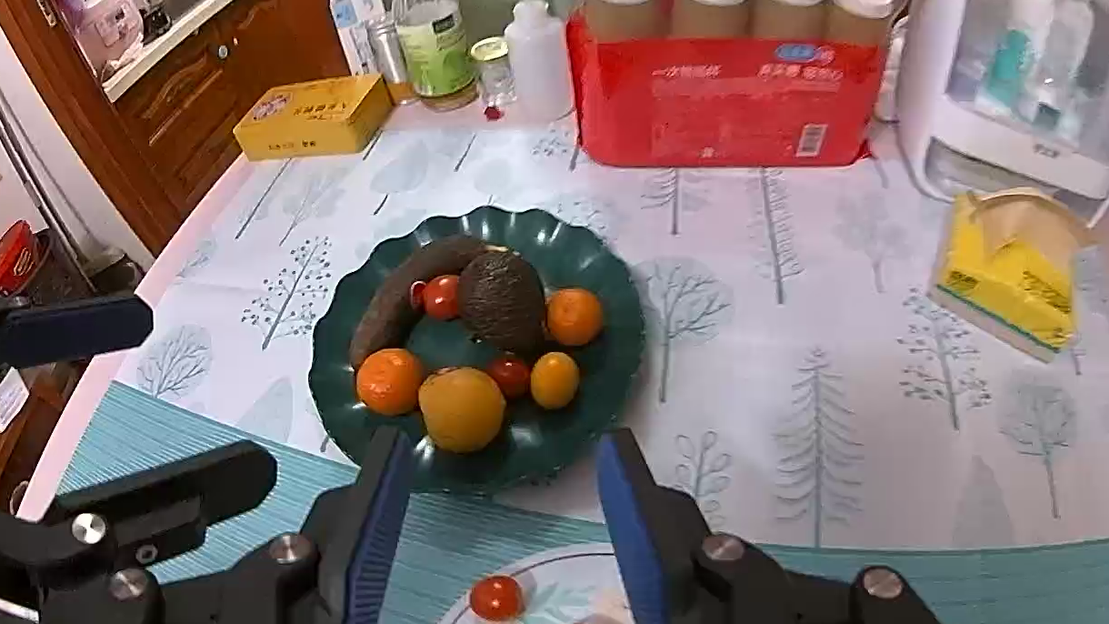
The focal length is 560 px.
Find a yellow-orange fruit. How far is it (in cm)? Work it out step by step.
Location: (461, 408)
Edge pixels: (454, 369), (474, 452)
Apparent size = √((474 - 454)² + (452 - 369)²) = 85 px
True size ≈ 5.2 cm
Depth = focal length × true size / apparent size = 560 × 5.2 / 85 = 34.3 cm
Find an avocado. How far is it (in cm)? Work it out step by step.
Location: (505, 297)
Edge pixels: (500, 247), (502, 354)
Apparent size = √((502 - 500)² + (354 - 247)²) = 107 px
True size ≈ 7.1 cm
Depth = focal length × true size / apparent size = 560 × 7.1 / 107 = 37.2 cm
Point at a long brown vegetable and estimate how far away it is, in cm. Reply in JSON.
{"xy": [397, 307], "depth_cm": 40.2}
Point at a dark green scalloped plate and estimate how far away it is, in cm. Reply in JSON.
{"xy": [618, 388], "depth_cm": 33.9}
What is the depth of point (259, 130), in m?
0.608
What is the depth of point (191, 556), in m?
0.328
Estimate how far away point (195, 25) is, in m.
1.244
